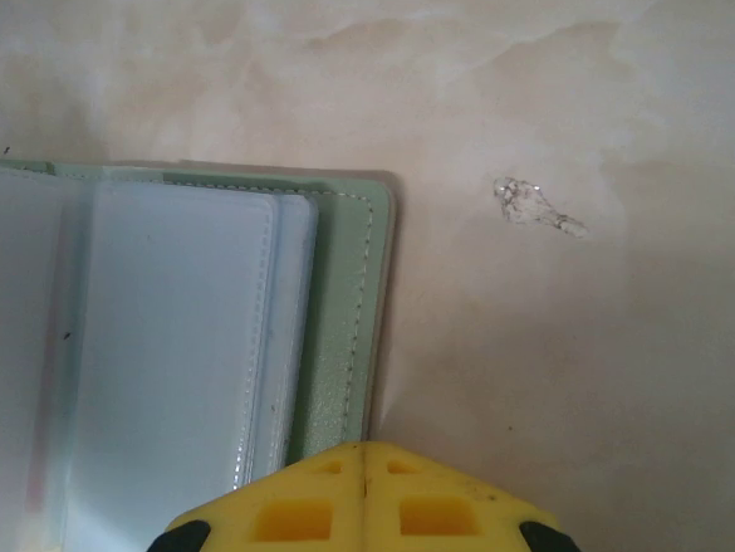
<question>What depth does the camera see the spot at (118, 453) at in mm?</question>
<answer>111 millimeters</answer>
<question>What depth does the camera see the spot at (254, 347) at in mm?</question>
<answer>94 millimeters</answer>
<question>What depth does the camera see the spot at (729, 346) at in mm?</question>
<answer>70 millimeters</answer>
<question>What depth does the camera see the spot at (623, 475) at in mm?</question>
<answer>76 millimeters</answer>
